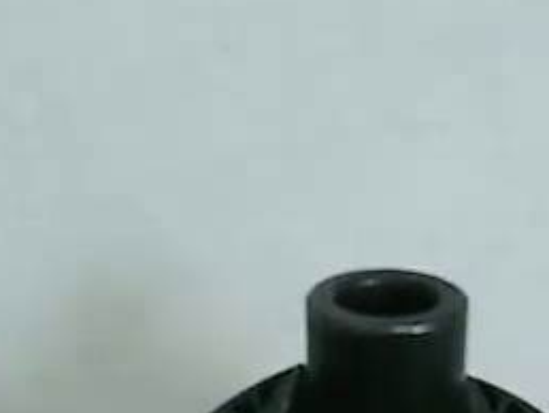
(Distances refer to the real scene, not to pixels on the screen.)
Query: How far is the spot at pixel 32,203 to the spot at pixel 337,209? Round it. Say it as you would aloud.
Result: Two inches
Query: Work out which of the spot at pixel 416,399 and the spot at pixel 201,343 is closer to the camera.
Result: The spot at pixel 416,399
Query: Estimate how far the spot at pixel 58,79 lies from the spot at pixel 201,343 in the physical scene. Round it. Say it as you would aloud.
Result: Two inches
Query: Distance of the spot at pixel 56,101 from camera < 10 inches? Write 1 for yes and 0 for no.
Result: 1
